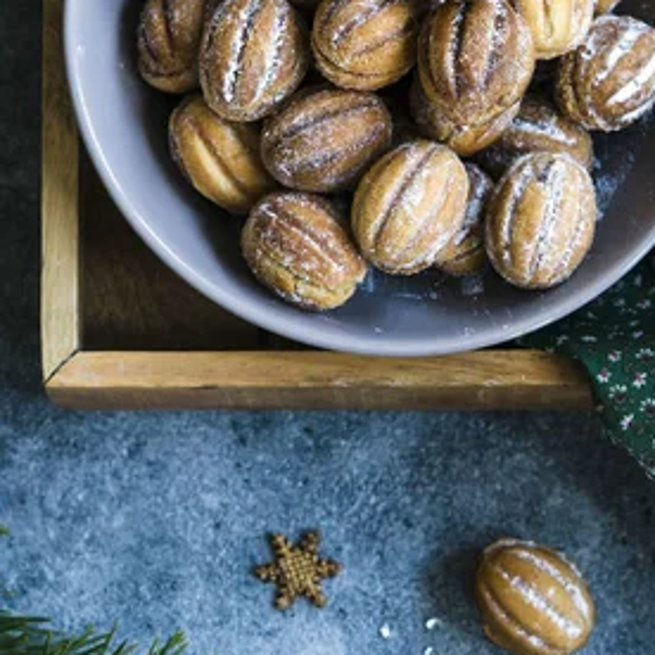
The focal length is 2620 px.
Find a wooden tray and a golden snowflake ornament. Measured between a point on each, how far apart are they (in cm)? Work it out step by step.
Wooden tray: at (198, 338), depth ~ 88.3 cm
Golden snowflake ornament: at (297, 570), depth ~ 89.4 cm
Difference across the image ~ 8.7 cm
Depth difference = 89.4 - 88.3 = 1.1 cm
Total distance = sqrt(difference across the image**2 + depth difference**2) = sqrt(8.7**2 + 1.1**2) = 8.8 cm
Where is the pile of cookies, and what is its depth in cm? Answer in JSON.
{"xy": [392, 39], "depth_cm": 78.4}
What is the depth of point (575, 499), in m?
0.90
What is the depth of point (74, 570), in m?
0.90
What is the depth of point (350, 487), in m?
0.90
